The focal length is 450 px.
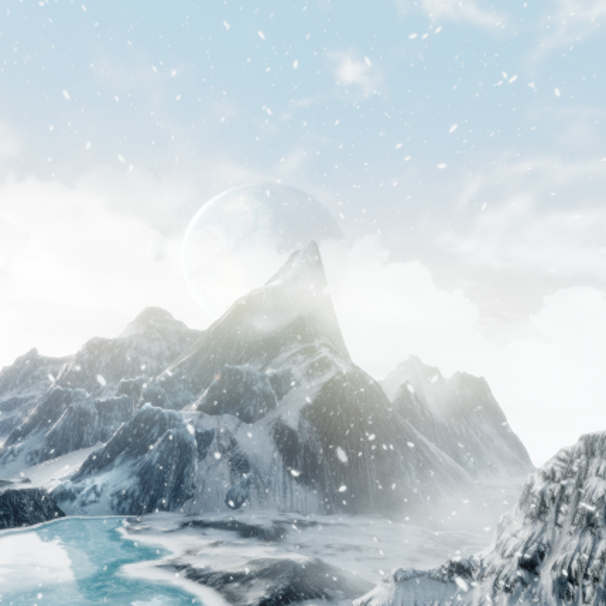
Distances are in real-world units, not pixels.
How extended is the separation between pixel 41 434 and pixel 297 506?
22.7m

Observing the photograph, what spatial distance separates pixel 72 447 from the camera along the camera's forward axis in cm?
3561

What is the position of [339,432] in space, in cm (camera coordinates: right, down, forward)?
(252, 946, 3265)

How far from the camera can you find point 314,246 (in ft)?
226

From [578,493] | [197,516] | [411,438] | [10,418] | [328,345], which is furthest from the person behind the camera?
[10,418]

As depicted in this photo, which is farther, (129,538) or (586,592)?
(129,538)

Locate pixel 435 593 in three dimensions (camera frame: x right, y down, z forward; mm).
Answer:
(2921, 6537, 10362)

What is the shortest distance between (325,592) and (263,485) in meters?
16.8

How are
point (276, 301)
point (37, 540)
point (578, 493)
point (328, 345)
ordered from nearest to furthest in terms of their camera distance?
1. point (578, 493)
2. point (37, 540)
3. point (328, 345)
4. point (276, 301)

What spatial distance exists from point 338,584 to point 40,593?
7.63 m

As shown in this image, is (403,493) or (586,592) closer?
(586,592)

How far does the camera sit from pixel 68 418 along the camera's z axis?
36.7m

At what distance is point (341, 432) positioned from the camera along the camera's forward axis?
107 feet

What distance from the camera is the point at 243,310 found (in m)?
57.8

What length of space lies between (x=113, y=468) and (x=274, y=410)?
13.0 metres

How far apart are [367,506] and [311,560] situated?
16.8 metres

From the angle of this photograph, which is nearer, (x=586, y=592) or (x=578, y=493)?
(x=586, y=592)

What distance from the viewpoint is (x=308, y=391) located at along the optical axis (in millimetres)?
38181

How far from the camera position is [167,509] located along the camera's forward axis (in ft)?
81.9

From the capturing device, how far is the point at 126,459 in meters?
27.0

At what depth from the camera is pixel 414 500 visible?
1164 inches

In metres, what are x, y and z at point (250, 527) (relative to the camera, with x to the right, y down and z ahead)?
(-2.35, 9.93, 19.91)

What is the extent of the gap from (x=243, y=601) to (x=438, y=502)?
22934 millimetres
